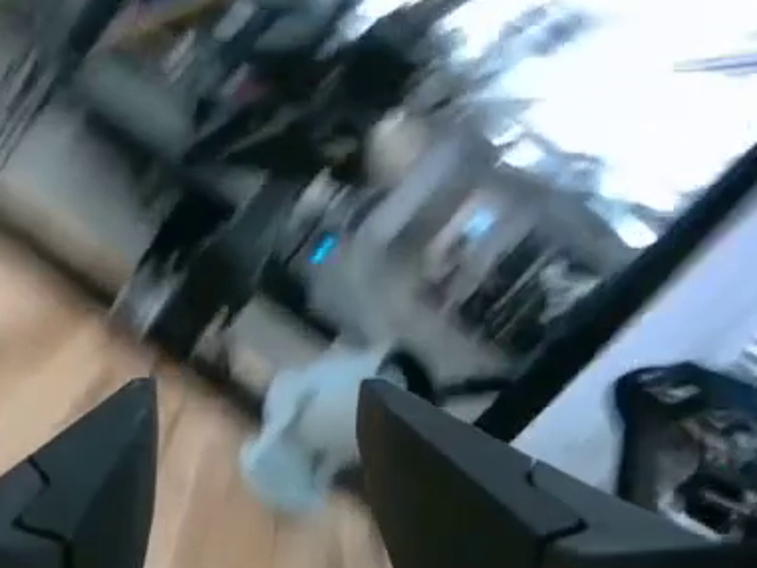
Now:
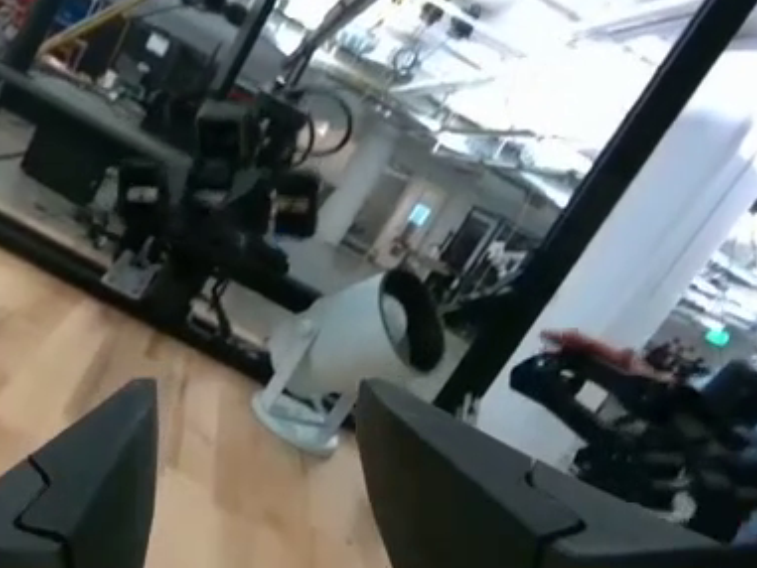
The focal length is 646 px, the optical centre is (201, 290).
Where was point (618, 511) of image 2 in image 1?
on the gripper
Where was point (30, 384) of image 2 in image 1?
[16, 419]
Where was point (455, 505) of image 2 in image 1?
on the gripper
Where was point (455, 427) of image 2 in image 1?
on the gripper
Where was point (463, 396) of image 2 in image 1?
hidden
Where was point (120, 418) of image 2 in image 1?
on the gripper
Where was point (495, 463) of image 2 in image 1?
on the gripper
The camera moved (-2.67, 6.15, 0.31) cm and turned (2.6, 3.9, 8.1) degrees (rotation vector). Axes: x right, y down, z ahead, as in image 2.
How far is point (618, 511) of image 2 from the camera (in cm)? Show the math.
In image 1: it moves with the camera, so can't triangulate
Depth by eye ≈ 6.3 cm
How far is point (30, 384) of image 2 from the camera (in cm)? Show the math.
In image 1: (16, 419)
Lens distortion: small
Without the rotation = (16, 419) rotated by (-2.6, -3.9, -8.1) degrees = (-12, 482)
Parallax in y = 482 - 384 = 98 px
Pixels from centre = 482 - 290 = 192 px
Depth = (focal length · move down - pixels from centre · move ahead) / parallax = (646 · 6.15 - 192 · 0.31) / 98 = (3972.9 - 59.52) / 98 = 3913.38 / 98 = 39.9 cm
